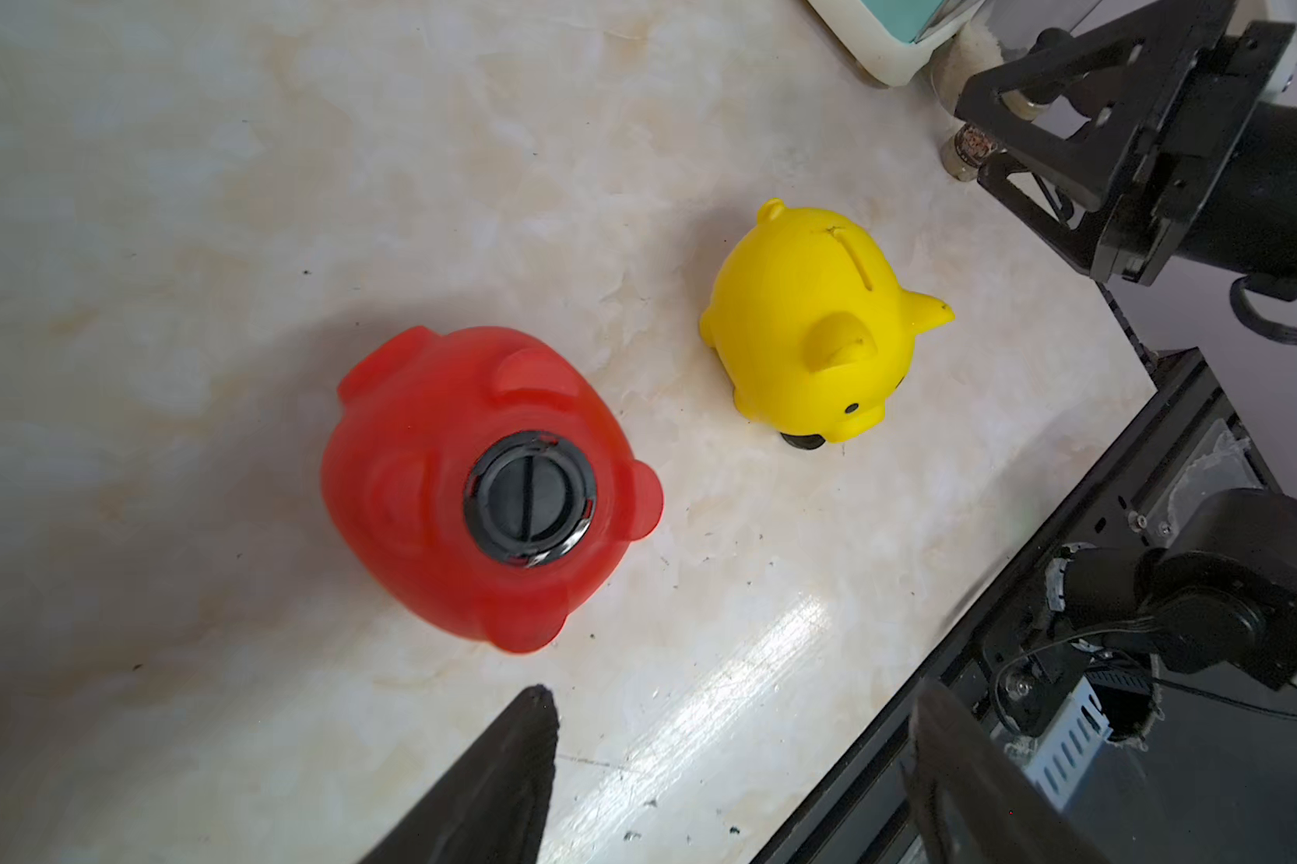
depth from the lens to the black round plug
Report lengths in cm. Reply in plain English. I'd say 18.5 cm.
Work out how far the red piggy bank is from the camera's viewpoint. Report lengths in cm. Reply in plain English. It's 17.4 cm away.
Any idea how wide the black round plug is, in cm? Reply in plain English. 4.3 cm wide.
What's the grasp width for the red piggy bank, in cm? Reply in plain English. The red piggy bank: about 11.1 cm.
